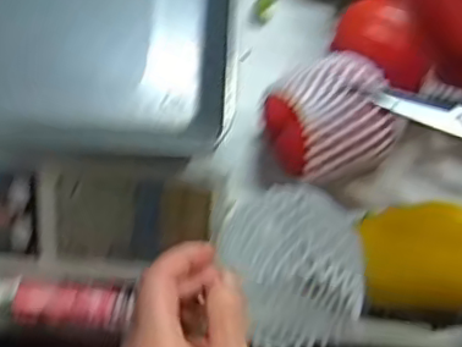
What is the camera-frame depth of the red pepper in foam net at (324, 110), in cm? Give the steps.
Edge pixels: (266, 144), (388, 83)
True size across the view ≈ 11.0 cm
Size in pixels = sqrt((388 - 266)^2 + (144 - 83)^2) = 136 px
Focal length ≈ 710 px
Distance = focal length * true size / size in pixels = 710 * 11.0 / 136 = 57.4 cm
